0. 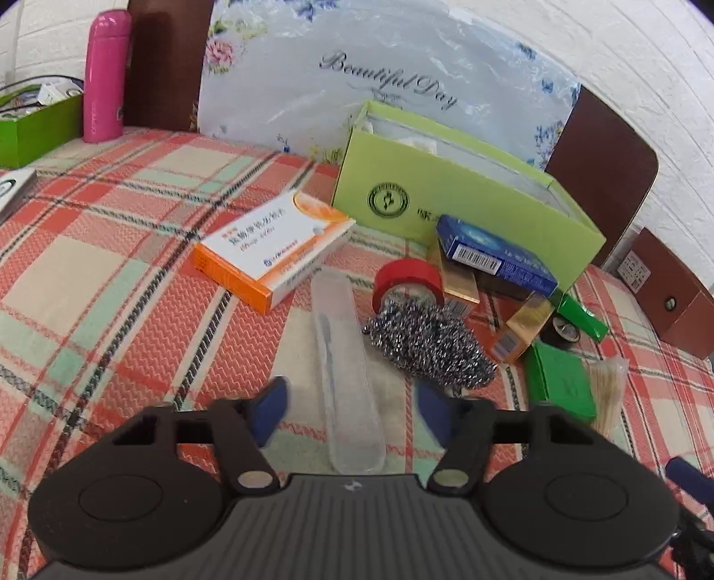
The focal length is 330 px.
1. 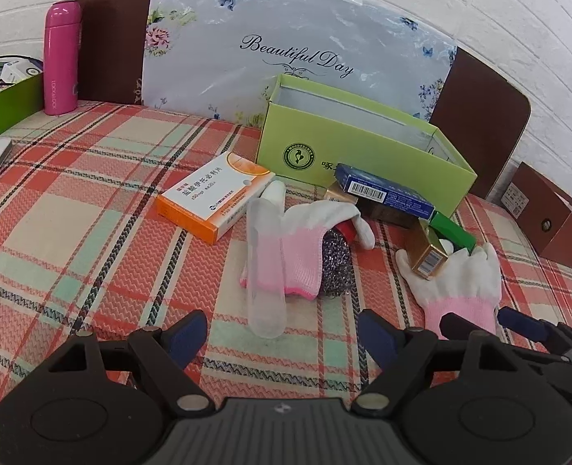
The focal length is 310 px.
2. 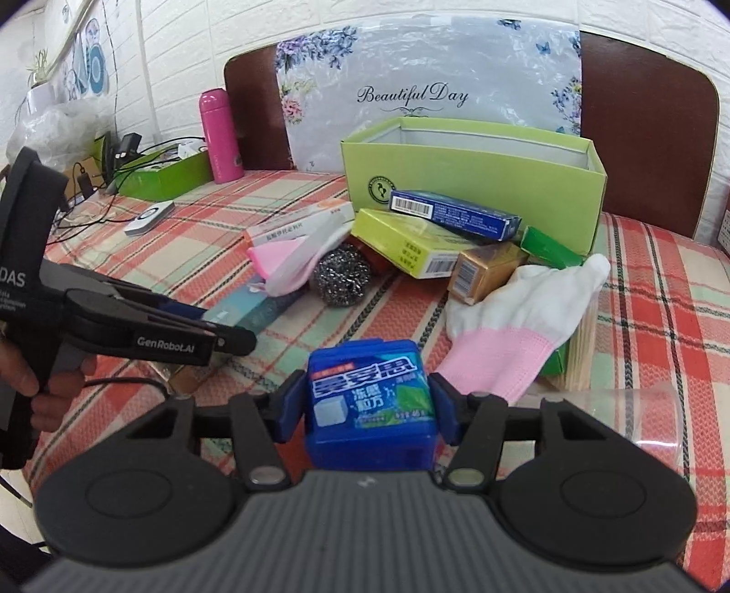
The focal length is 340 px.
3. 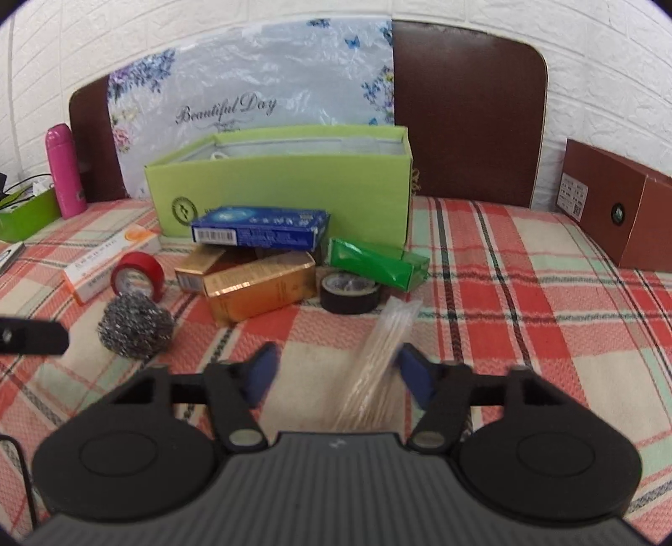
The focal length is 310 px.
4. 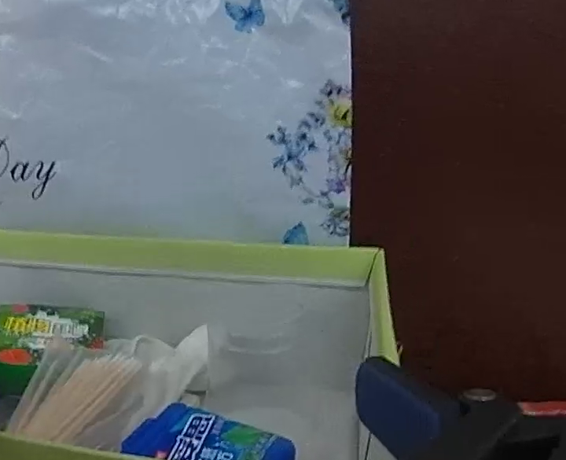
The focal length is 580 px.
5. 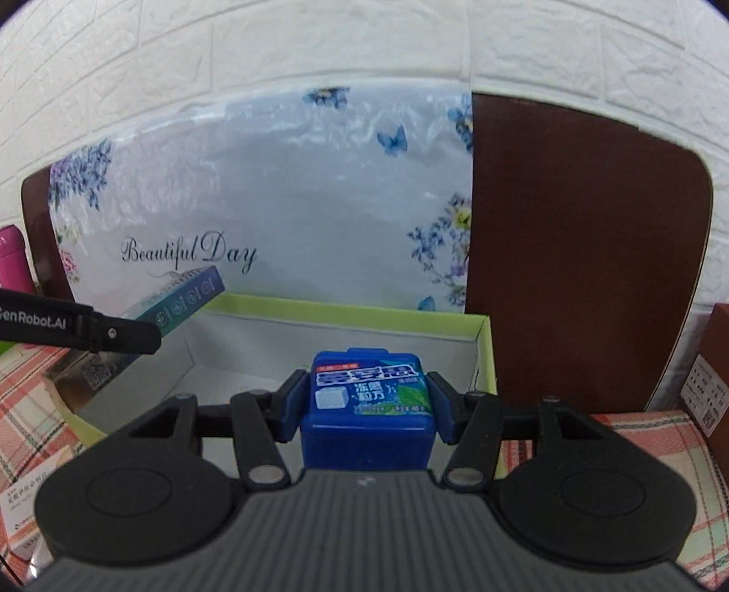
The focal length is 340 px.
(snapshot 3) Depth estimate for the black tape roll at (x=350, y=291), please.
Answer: 0.217 m.
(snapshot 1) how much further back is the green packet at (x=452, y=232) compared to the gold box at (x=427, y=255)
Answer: 0.051 m.
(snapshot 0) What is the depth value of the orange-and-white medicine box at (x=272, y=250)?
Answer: 0.213 m.
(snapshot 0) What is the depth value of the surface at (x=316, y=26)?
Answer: 0.288 m.
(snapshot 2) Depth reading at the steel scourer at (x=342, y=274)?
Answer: 0.241 m.
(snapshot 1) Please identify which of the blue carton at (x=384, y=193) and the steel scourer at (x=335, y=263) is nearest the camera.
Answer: The steel scourer.
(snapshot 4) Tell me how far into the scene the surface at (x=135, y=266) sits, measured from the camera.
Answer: 0.299 m.
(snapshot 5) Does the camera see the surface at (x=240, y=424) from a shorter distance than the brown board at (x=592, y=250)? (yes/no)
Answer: Yes.
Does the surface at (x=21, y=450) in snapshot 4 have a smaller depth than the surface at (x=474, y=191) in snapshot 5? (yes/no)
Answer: Yes.
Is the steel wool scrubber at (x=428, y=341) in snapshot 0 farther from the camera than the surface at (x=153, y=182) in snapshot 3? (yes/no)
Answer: No.
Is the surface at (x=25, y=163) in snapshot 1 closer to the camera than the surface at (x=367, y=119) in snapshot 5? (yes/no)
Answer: No.
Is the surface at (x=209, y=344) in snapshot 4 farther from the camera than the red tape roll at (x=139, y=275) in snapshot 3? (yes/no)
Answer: Yes.
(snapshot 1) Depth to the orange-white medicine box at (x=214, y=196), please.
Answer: 0.273 m.
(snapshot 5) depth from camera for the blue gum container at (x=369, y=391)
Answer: 0.117 m.
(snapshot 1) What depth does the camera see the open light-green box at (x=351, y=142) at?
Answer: 0.323 m.
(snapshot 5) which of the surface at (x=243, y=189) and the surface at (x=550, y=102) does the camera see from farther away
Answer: The surface at (x=243, y=189).
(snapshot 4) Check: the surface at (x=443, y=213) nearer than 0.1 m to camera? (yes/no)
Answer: No.
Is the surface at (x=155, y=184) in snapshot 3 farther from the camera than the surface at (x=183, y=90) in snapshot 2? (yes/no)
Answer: No.
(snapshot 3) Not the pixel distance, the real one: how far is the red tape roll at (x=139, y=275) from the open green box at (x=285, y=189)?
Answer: 0.146 m.
